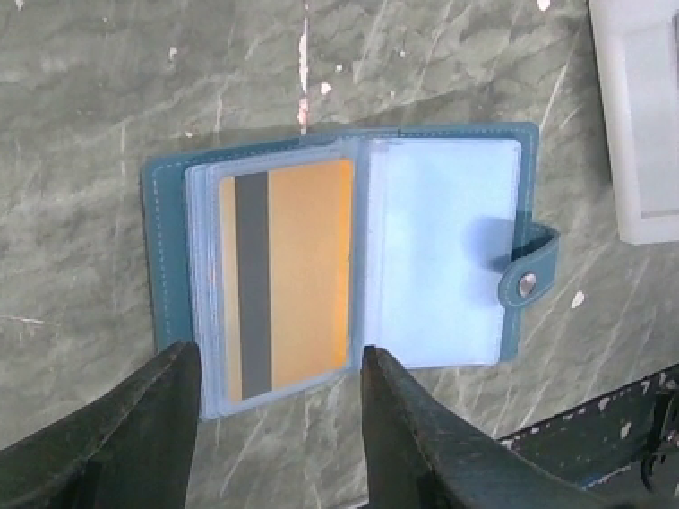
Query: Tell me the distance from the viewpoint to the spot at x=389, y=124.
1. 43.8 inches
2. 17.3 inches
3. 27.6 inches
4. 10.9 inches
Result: 4
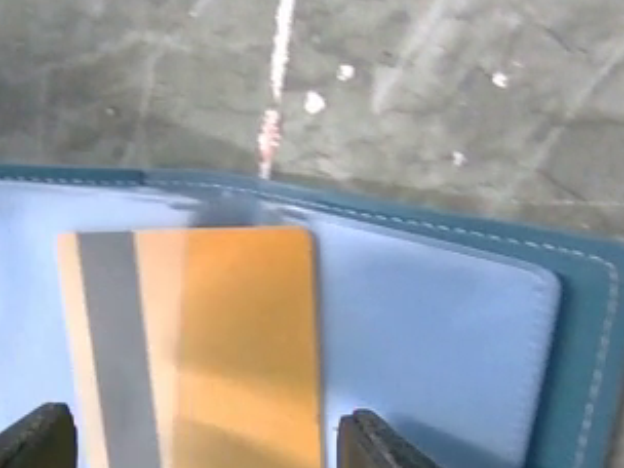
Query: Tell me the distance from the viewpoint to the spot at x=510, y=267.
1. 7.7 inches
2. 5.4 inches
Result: 2
